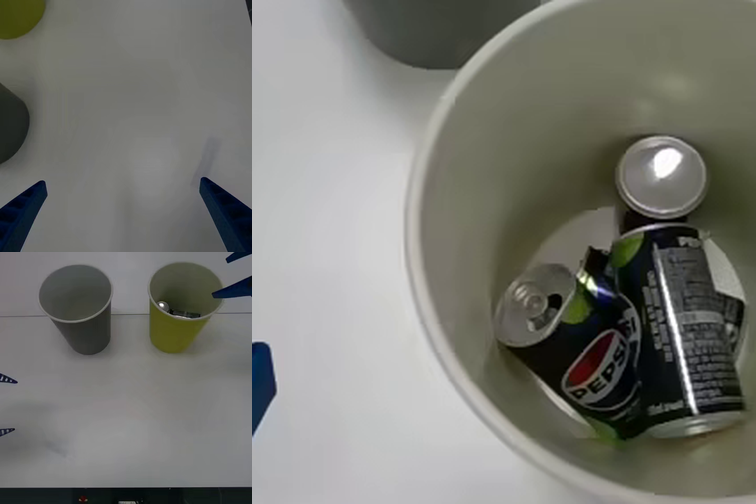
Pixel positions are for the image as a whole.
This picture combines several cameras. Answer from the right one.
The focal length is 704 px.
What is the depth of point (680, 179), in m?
0.39
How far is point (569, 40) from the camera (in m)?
0.32
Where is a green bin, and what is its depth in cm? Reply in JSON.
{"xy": [471, 118], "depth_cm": 30.9}
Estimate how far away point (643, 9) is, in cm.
31.3
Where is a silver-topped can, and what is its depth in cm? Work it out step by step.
Pixel: (659, 177)
Edge pixels: (616, 178), (707, 178)
Size in pixels = 707 - 616 = 91 px
Physical size: about 5.0 cm
Depth = focal length * physical size / size in pixels = 704 * 5.0 / 91 = 38.7 cm
